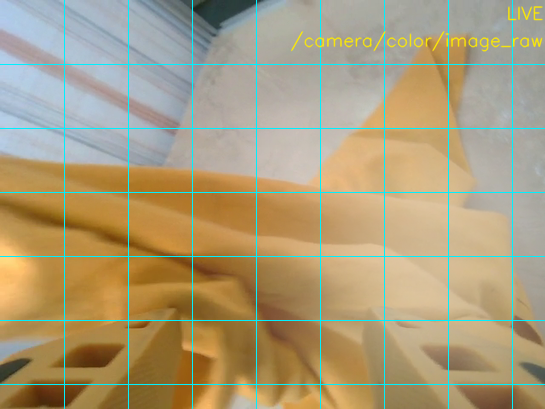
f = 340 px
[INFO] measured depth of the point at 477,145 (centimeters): 29
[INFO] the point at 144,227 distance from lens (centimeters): 10
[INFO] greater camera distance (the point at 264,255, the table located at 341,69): table located at 341,69
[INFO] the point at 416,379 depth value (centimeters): 6
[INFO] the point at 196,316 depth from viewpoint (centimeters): 10
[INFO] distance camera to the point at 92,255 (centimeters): 10
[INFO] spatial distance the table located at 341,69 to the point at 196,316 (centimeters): 42
